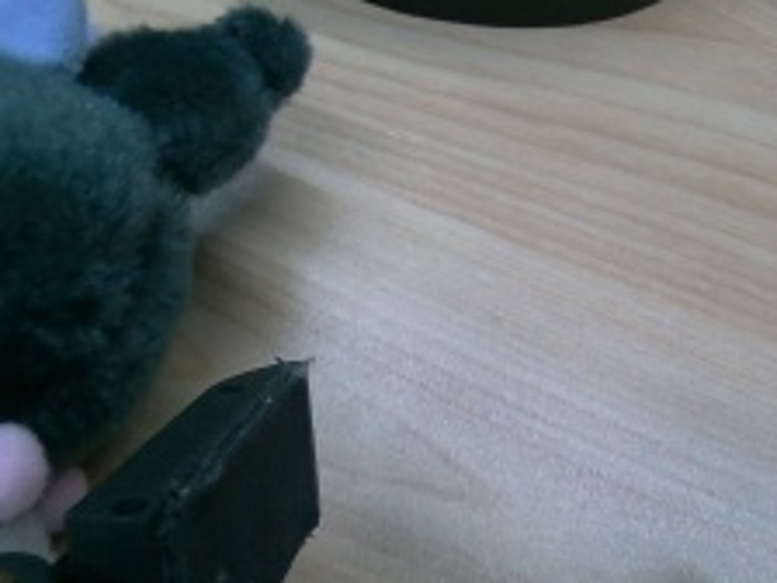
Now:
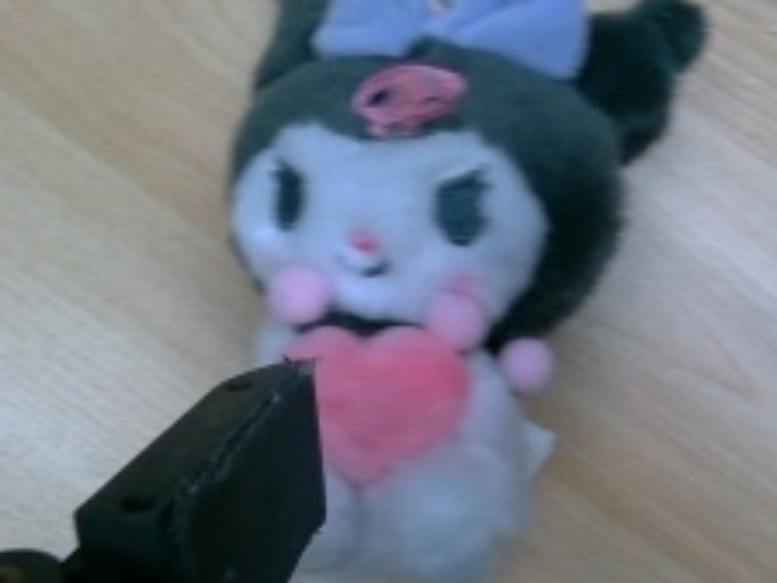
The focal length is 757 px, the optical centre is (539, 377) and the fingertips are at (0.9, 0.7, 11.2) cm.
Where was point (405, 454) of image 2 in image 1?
out of view
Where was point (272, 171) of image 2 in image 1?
out of view
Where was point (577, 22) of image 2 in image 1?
out of view
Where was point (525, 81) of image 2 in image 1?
out of view
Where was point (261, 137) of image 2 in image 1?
out of view
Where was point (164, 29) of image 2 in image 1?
out of view
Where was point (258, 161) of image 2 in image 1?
out of view
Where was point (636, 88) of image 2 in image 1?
[183, 86]
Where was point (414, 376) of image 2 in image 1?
out of view
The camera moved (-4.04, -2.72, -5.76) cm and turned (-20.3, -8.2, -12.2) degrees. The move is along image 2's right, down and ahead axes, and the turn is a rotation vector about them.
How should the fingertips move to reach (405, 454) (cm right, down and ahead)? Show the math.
In image 1: out of view, so can't triangulate
Depth by eye ≈ 11.7 cm
Right of the camera = (x - centre x) · depth / focal length = (405 - 539) · 11.7 / 757 = -2.1 cm
Down from the camera = (y - centre y) · depth / focal length = (454 - 377) · 11.7 / 757 = 1.2 cm
From the fingertips = (right, down, depth) - fingertips = (-2.1, 1.2, 11.7) - (0.9, 0.7, 11.2) = (-3.0, 0.5, 0.5) cm
Between the fingers? maybe
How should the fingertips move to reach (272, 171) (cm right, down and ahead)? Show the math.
In image 1: out of view, so can't triangulate
Depth by eye ≈ 12.9 cm
Right of the camera = (x - centre x) · depth / focal length = (272 - 539) · 12.9 / 757 = -4.5 cm
Down from the camera = (y - centre y) · depth / focal length = (171 - 377) · 12.9 / 757 = -3.5 cm
From the fingertips = (right, down, depth) - fingertips = (-4.5, -3.5, 12.9) - (0.9, 0.7, 11.2) = (-5.4, -4.2, 1.7) cm
Between the fingers? no
